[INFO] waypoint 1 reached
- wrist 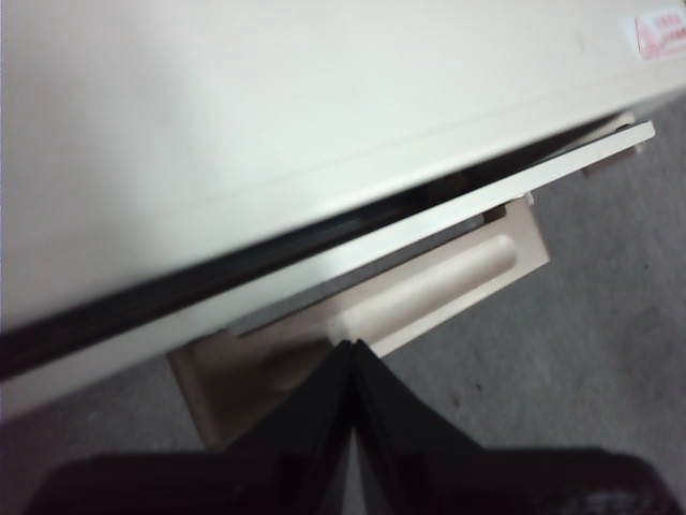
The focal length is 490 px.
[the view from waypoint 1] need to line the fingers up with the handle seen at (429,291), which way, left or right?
right
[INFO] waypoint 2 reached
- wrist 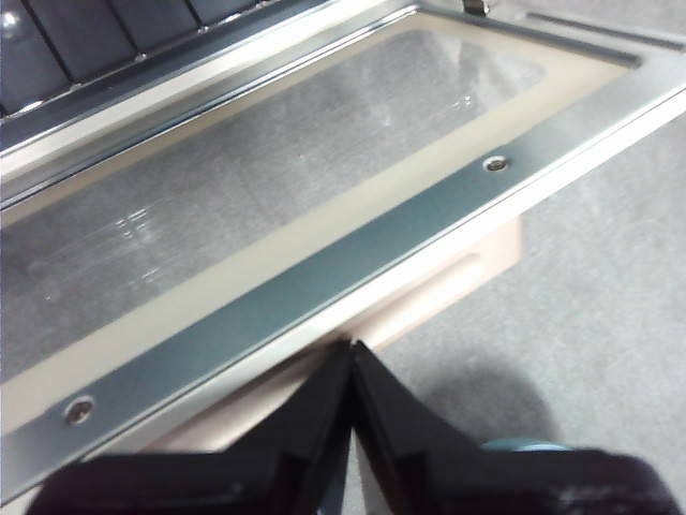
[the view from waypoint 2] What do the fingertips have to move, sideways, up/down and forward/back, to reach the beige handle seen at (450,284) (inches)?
right 1.1, then up 0.6, then forward 1.0
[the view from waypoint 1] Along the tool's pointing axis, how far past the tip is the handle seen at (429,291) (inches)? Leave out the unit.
0.7
